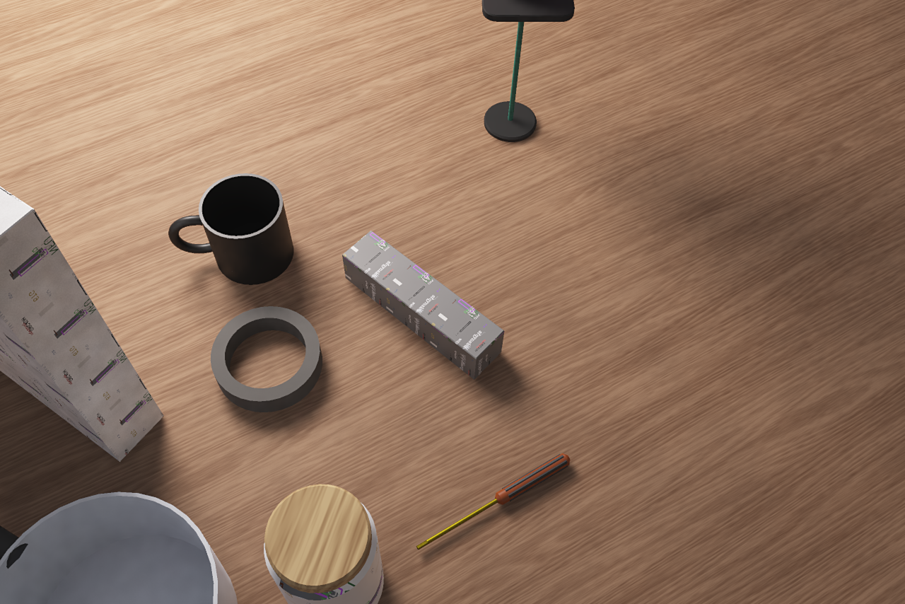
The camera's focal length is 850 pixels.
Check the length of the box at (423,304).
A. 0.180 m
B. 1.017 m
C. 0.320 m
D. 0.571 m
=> A
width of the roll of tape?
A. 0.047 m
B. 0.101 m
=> B
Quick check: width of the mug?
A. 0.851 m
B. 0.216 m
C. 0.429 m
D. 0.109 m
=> D
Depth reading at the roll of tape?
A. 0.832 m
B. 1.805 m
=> A
